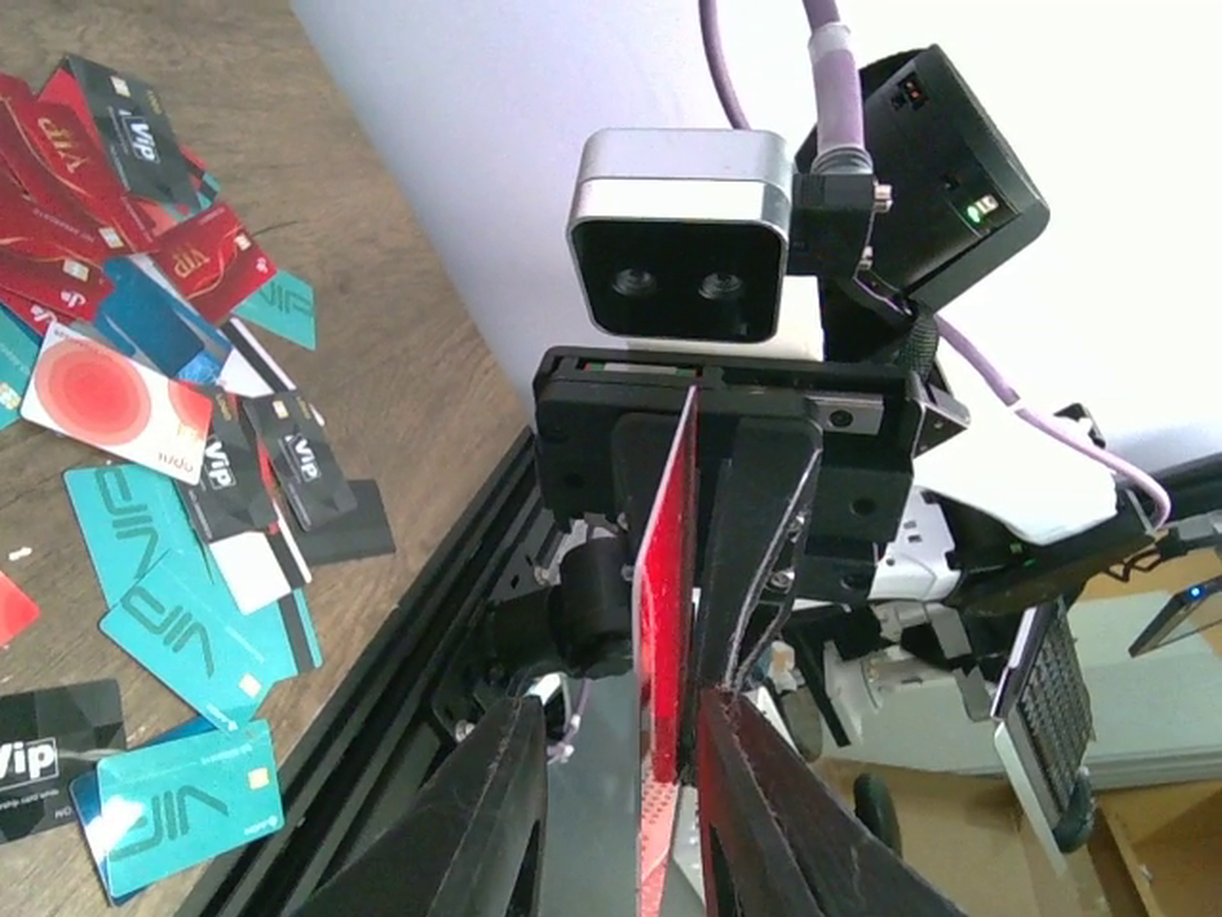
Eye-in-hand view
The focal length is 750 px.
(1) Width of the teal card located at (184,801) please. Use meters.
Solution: 0.05
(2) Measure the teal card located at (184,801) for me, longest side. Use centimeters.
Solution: 8
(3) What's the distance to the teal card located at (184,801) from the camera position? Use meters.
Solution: 0.33
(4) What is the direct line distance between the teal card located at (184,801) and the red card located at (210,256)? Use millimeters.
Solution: 311
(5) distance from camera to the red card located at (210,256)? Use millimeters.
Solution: 457
